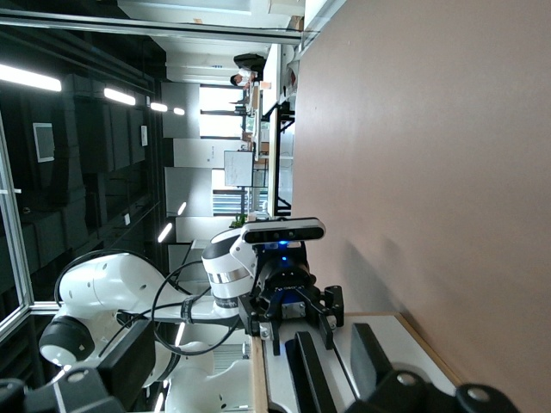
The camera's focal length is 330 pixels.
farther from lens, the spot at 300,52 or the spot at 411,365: The spot at 300,52.
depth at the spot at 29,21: 116.1 cm.
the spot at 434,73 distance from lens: 38.6 cm.
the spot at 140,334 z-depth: 13.5 cm.
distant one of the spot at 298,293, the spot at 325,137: The spot at 325,137.
